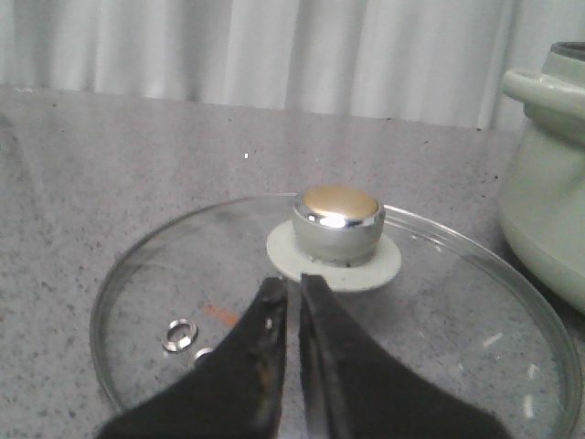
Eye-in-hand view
Give the depth of the spot at pixel (234, 254) relative to the camera. No need to be exact.
About 0.29 m.

how far away is the spot at pixel (537, 193) from the spot at pixel (367, 216)
No need to be exact.
About 0.11 m.

Depth reading at the spot at pixel (341, 297)? No need to be exact.
About 0.26 m.

Q: distance between the spot at pixel (403, 388) and the spot at pixel (59, 224)? No need to be exact.
About 0.31 m.

distance from camera to the spot at pixel (367, 216)? No need to be exact.
About 0.22 m.

Between the spot at pixel (437, 337) and the spot at pixel (403, 388), which is nearer the lens?
The spot at pixel (403, 388).

Could you estimate how far the spot at pixel (537, 193) is from the camera? No need to be exact.
About 0.26 m.

